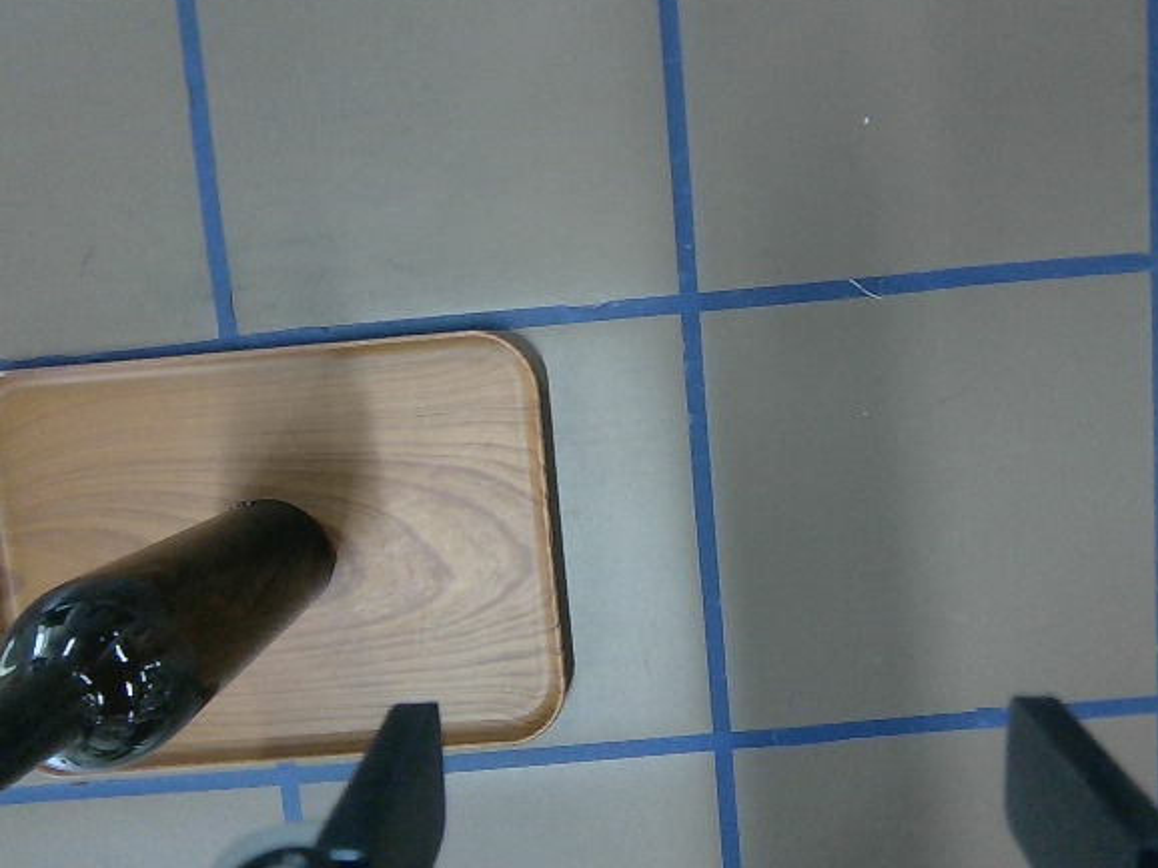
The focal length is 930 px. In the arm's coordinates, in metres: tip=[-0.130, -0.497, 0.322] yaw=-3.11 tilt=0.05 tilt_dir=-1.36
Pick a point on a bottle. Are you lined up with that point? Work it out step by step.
Bottle: pixel (113, 658)
Going straight down, the gripper lands at: (681, 457)
Offset right in the picture ≈ -0.197 m
Offset up in the picture ≈ -0.040 m
Picture right, in the arm's axes = (cos(yaw), sin(yaw)) = (cos(-3.11), sin(-3.11)) = (-1.000, -0.032)
Picture up, in the arm's axes = (-sin(yaw), cos(yaw)) = (0.032, -1.000)
Move = offset right × picture right + offset up × picture up = -0.197 × (-1.000, -0.032) + (-0.040) × (0.032, -1.000) = (0.196, 0.046) m
Target = tip + move = (-0.130, -0.497) + (0.196, 0.046) = (0.066, -0.451) m
Distance to move = √(0.196² + 0.046²) = 0.201 m
Lined up (within 0.02 m)? 0.201 ≥ 0.02, so no
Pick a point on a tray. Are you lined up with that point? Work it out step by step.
Tray: pixel (407, 442)
Going straight down, the gripper lands at: (681, 457)
Offset right in the picture ≈ -0.145 m
Offset up in the picture ≈ 0.012 m
Picture right, in the arm's axes = (cos(yaw), sin(yaw)) = (cos(-3.11), sin(-3.11)) = (-1.000, -0.032)
Picture up, in the arm's axes = (-sin(yaw), cos(yaw)) = (0.032, -1.000)
Move = offset right × picture right + offset up × picture up = -0.145 × (-1.000, -0.032) + 0.012 × (0.032, -1.000) = (0.145, -0.007) m
Target = tip + move = (-0.130, -0.497) + (0.145, -0.007) = (0.015, -0.504) m
Distance to move = √(0.145² + (-0.007)²) = 0.145 m
Lined up (within 0.02 m)? 0.145 ≥ 0.02, so no
